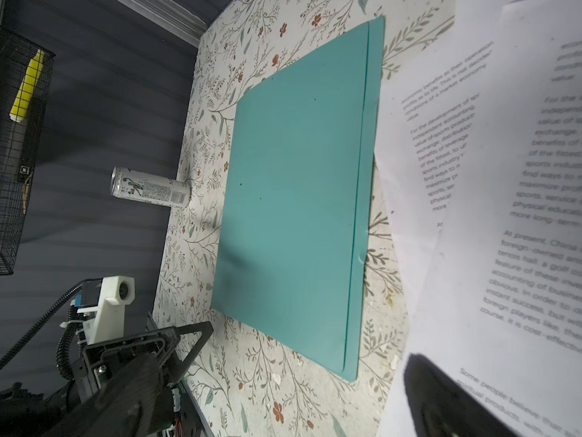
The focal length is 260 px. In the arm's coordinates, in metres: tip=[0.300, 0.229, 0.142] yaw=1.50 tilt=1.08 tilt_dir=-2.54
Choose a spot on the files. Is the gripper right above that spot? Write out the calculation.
Files: pixel (543, 198)
Spot straight below the gripper: (422, 338)
Gap right in the picture ≈ 0.075 m
Gap up in the picture ≈ 0.071 m
Picture right, in the arm's axes = (cos(yaw), sin(yaw)) = (cos(1.50), sin(1.50)) = (0.071, 0.997)
Picture up, in the arm's axes = (-sin(yaw), cos(yaw)) = (-0.997, 0.071)
Move = gap right × picture right + gap up × picture up = 0.075 × (0.071, 0.997) + 0.071 × (-0.997, 0.071) = (-0.065, 0.080) m
Goal = tip + move = (0.300, 0.229) + (-0.065, 0.080) = (0.235, 0.309) m
Length of the move = √((-0.065)² + 0.080²) = 0.103 m
Lined up (within 0.02 m)? 0.103 ≥ 0.02, so no
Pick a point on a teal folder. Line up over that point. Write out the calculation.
Teal folder: pixel (294, 206)
Spot straight below the gripper: (422, 338)
Gap right in the picture ≈ -0.121 m
Gap up in the picture ≈ 0.123 m
Picture right, in the arm's axes = (cos(yaw), sin(yaw)) = (cos(1.50), sin(1.50)) = (0.071, 0.997)
Picture up, in the arm's axes = (-sin(yaw), cos(yaw)) = (-0.997, 0.071)
Move = gap right × picture right + gap up × picture up = -0.121 × (0.071, 0.997) + 0.123 × (-0.997, 0.071) = (-0.131, -0.112) m
Goal = tip + move = (0.300, 0.229) + (-0.131, -0.112) = (0.169, 0.117) m
Length of the move = √((-0.131)² + (-0.112)²) = 0.172 m
Lined up already (within 0.02 m)? 0.172 ≥ 0.02, so no
